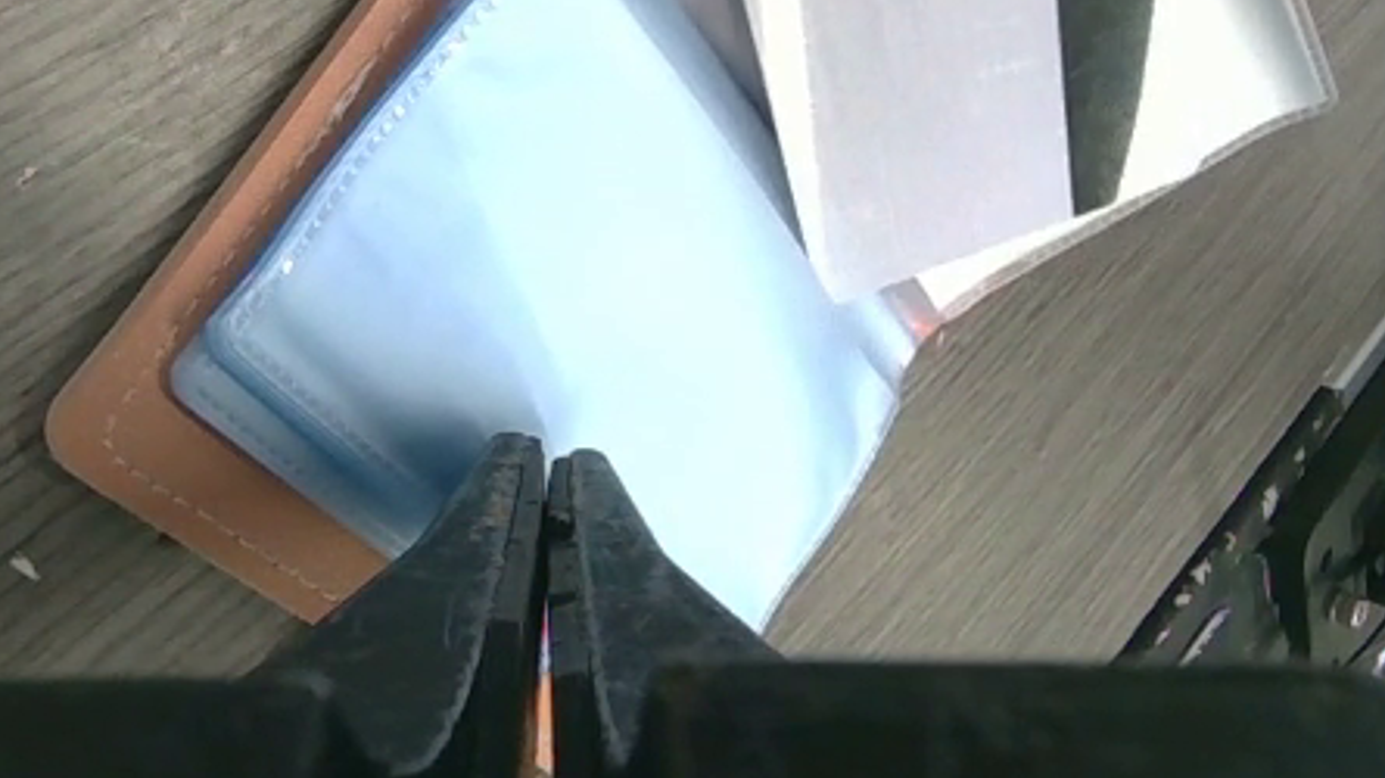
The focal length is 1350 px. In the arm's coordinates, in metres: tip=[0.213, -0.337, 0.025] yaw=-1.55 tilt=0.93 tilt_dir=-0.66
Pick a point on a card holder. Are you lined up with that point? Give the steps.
Card holder: pixel (144, 452)
Spot straight below the gripper: (478, 445)
Error right in the picture ≈ -0.042 m
Error up in the picture ≈ 0.009 m
Picture right, in the arm's axes = (cos(yaw), sin(yaw)) = (cos(-1.55), sin(-1.55)) = (0.021, -1.000)
Picture up, in the arm's axes = (-sin(yaw), cos(yaw)) = (1.000, 0.021)
Move = error right * picture right + error up * picture up = -0.042 * (0.021, -1.000) + 0.009 * (1.000, 0.021) = (0.008, 0.042) m
Goal = tip + move = (0.213, -0.337) + (0.008, 0.042) = (0.221, -0.295) m
Distance to move = sqrt(0.008^2 + 0.042^2) = 0.043 m
Lined up (within 0.02 m)? 0.043 >= 0.02, so no
